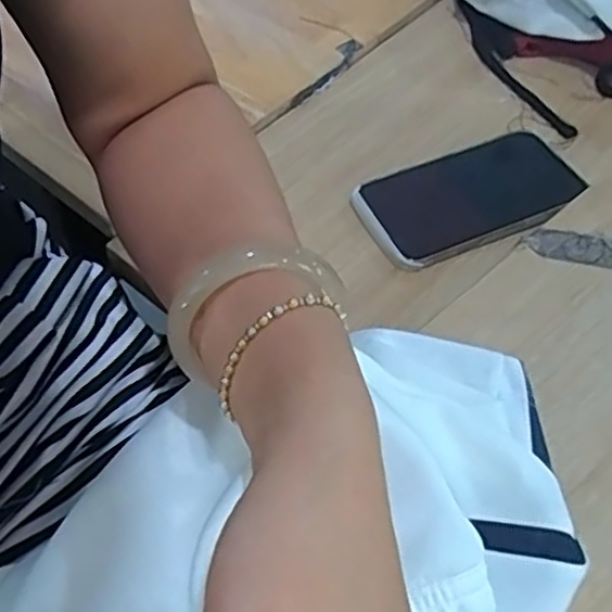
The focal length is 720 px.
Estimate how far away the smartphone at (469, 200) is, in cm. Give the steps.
Edges: (368, 233), (564, 161)
Physical size across the line of sight ~ 14.9 cm
Size in pixels = sqrt((564 - 368)**2 + (233 - 161)**2) = 209 px
Depth = focal length * physical size / size in pixels = 720 * 14.9 / 209 = 51.3 cm
